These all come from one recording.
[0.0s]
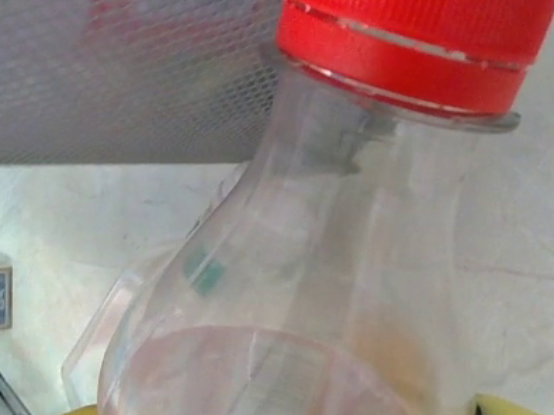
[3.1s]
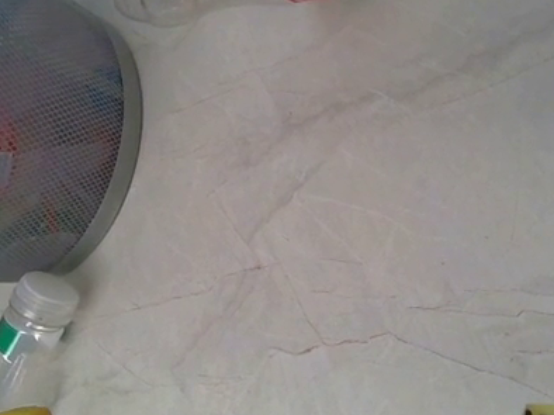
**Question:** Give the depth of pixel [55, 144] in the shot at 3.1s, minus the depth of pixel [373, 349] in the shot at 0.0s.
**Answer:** 269 millimetres.

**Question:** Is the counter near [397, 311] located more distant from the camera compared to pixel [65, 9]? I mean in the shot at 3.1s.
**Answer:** No.

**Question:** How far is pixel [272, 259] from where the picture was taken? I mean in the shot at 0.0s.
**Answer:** Approximately 72 millimetres.

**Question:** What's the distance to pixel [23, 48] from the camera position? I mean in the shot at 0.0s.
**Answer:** Approximately 121 millimetres.

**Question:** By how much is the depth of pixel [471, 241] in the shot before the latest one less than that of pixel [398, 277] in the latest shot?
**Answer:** 76 millimetres.

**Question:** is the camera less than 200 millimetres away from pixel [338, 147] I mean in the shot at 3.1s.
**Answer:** No.

